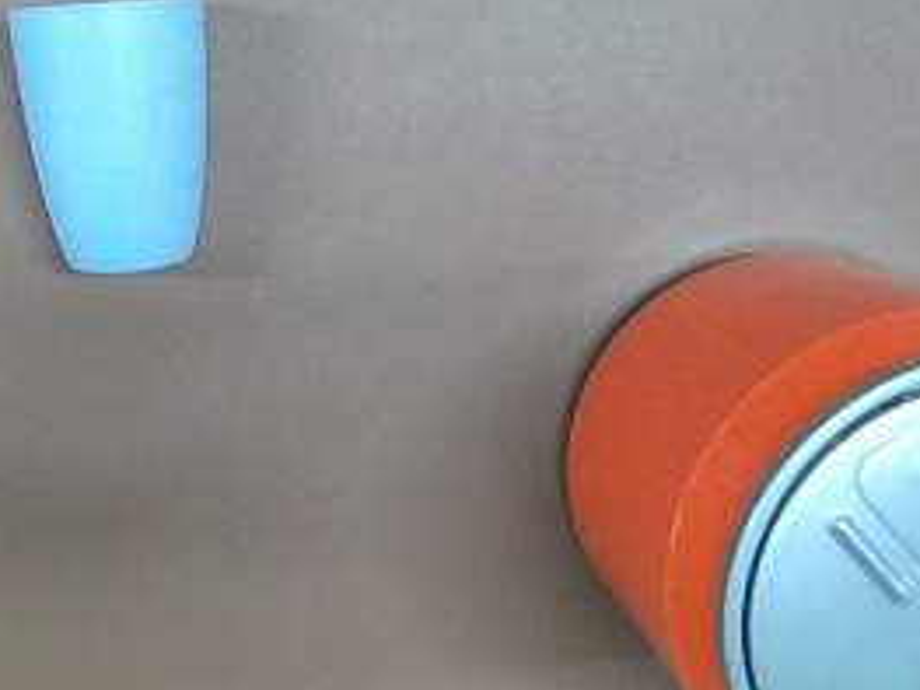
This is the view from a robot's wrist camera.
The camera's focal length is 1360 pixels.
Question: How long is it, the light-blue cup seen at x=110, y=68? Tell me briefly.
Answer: Maybe 10.5 cm.

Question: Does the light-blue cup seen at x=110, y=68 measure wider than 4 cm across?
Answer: Yes.

